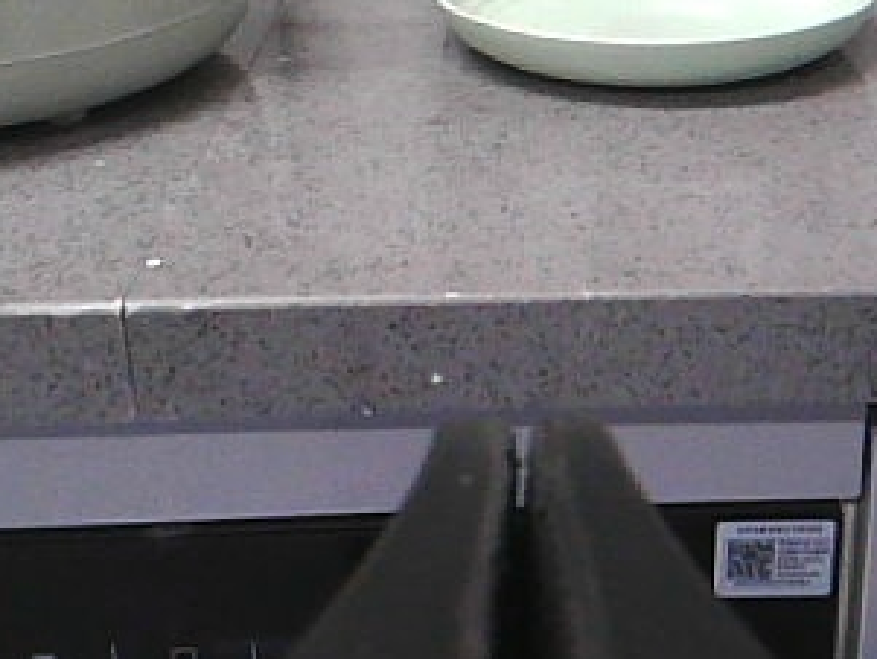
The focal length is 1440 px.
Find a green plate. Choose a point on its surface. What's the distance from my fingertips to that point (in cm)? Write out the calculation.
Where the fingertips would meet: at (521, 529), depth ≈ 12.0 cm
Green plate: at (651, 4), depth ≈ 68.5 cm
Forward = object depth − fingertip depth = 68.5 − 12.0 = 56.5 cm
Right of the fingertips ≈ 6.2 cm
Down from the fingertips ≈ -10.8 cm
Straight-line distance = √(forward² + right² + down²) = √(56.5² + 6.2² + (-10.8)²) = 57.9 cm
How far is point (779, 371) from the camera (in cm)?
44.0
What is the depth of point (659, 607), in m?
0.087
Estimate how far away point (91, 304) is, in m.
0.431
